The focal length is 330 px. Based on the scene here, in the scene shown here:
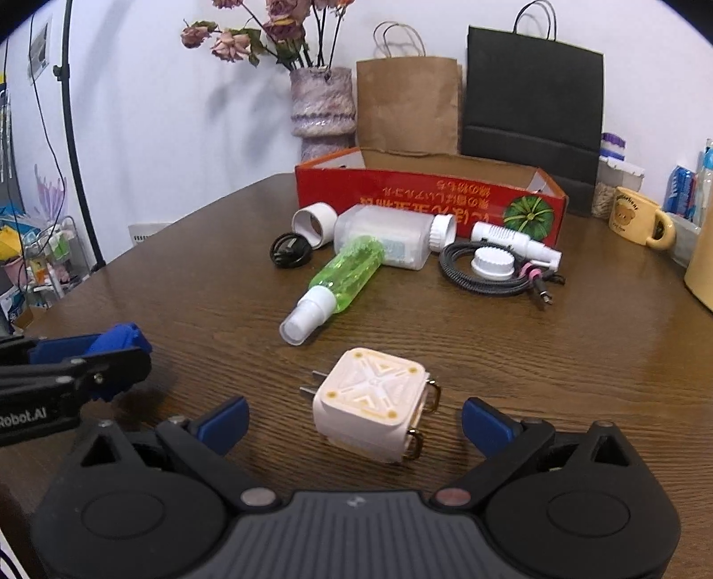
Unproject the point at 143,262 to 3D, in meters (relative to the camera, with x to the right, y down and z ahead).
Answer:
(-0.270, -0.074, 0.348)

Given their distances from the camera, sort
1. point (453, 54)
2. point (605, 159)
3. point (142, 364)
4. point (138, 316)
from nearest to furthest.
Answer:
point (142, 364)
point (138, 316)
point (605, 159)
point (453, 54)

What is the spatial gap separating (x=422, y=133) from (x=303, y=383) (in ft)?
1.822

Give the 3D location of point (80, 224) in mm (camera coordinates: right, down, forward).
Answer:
(-1398, -490, 1176)

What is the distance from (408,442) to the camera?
13.3cm

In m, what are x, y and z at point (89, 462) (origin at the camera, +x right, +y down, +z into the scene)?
(-0.067, 0.035, 0.056)

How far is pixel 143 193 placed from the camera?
37.19 inches

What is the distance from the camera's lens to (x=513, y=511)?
4.8 cm

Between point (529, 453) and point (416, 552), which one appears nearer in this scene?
point (416, 552)

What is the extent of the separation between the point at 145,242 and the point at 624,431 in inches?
22.70

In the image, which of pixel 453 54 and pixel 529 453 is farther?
pixel 453 54

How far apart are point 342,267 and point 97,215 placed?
151.0 cm

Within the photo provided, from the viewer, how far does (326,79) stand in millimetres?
496

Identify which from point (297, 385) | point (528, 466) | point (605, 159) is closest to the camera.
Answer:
point (528, 466)

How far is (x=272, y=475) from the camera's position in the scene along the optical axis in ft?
0.461

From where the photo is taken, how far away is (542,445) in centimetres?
7.2

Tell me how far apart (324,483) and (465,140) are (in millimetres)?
570

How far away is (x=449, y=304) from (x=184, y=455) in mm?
223

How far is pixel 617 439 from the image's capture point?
0.067m

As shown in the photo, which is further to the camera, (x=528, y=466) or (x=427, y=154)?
(x=427, y=154)

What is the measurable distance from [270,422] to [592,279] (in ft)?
1.113

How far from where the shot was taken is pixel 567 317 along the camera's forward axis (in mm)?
237

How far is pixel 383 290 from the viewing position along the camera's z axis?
0.271 meters
